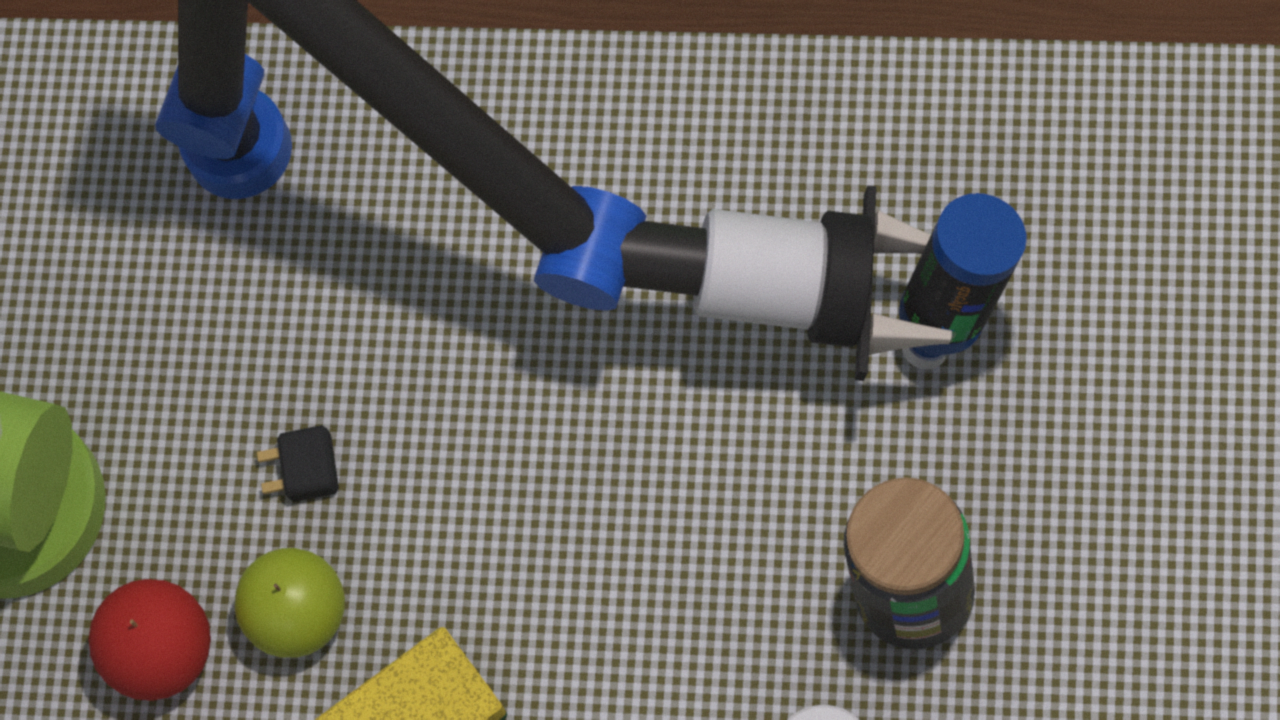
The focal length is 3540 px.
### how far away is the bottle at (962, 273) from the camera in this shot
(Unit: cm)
approx. 214 centimeters

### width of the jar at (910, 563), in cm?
approx. 7 centimeters

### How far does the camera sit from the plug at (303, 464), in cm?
approx. 230 centimeters

